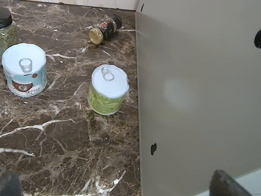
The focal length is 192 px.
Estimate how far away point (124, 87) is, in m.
0.37
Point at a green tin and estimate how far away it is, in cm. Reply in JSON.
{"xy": [108, 91], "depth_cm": 35.4}
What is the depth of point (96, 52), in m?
0.49
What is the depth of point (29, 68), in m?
0.34
